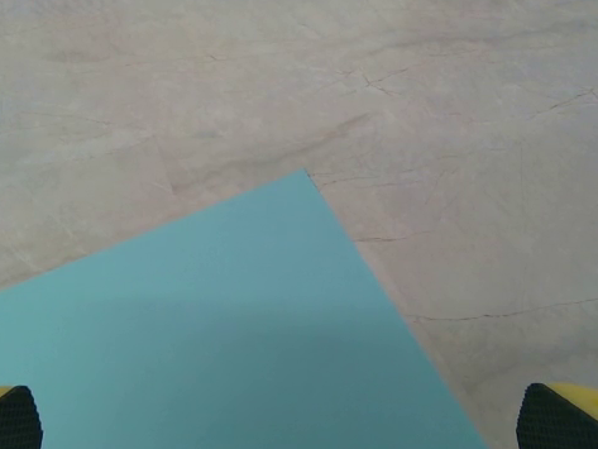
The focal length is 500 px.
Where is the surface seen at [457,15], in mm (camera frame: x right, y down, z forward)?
(86, -114, 275)

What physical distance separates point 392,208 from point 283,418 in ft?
0.300

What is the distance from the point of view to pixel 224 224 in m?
0.202

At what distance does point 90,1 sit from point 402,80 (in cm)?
21.5

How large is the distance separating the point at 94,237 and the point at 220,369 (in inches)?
3.24

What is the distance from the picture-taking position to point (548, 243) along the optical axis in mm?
186

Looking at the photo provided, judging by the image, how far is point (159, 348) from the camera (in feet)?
0.565

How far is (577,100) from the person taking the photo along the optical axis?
0.749 ft

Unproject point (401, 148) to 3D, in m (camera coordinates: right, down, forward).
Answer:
(0.044, -0.033, 0.220)

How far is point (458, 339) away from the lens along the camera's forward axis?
16.7 cm

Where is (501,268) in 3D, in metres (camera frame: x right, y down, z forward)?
(0.072, 0.016, 0.181)

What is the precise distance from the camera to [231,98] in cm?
24.8

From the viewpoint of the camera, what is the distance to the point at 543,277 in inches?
7.00

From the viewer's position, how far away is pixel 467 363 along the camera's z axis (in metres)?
0.162

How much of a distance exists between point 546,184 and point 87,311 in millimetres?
185

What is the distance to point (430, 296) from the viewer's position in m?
0.177

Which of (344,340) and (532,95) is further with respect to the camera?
(532,95)

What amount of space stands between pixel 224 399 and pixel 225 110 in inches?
5.55

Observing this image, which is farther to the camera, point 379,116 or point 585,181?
point 379,116

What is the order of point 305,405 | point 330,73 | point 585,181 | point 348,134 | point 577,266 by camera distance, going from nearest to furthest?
1. point 305,405
2. point 577,266
3. point 585,181
4. point 348,134
5. point 330,73

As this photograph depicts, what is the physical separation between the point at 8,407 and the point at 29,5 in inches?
12.93

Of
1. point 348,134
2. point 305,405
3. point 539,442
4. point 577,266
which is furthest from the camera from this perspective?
point 348,134
